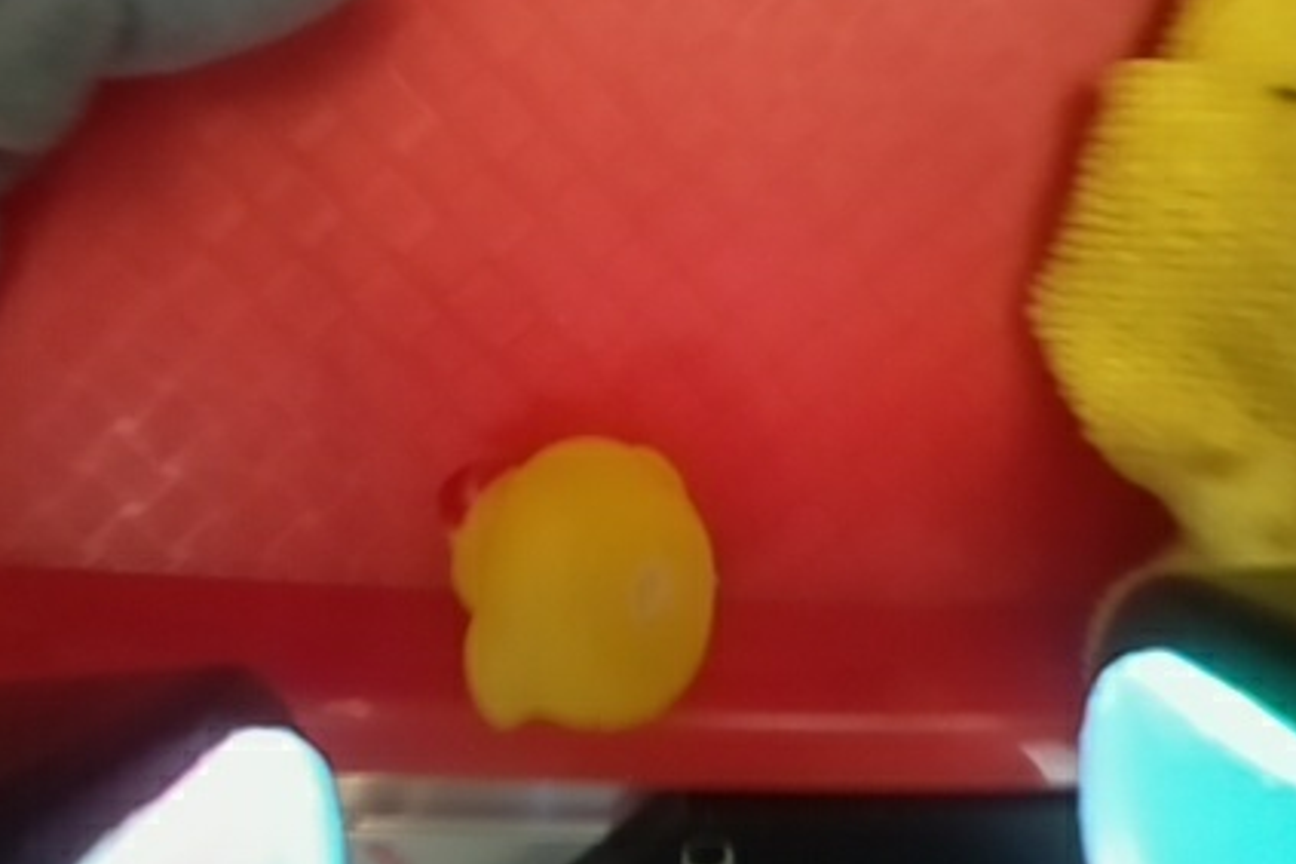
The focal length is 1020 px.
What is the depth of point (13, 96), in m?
0.086
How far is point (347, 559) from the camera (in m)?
0.131
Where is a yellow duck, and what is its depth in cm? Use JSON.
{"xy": [586, 580], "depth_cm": 10.8}
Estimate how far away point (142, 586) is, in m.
0.129
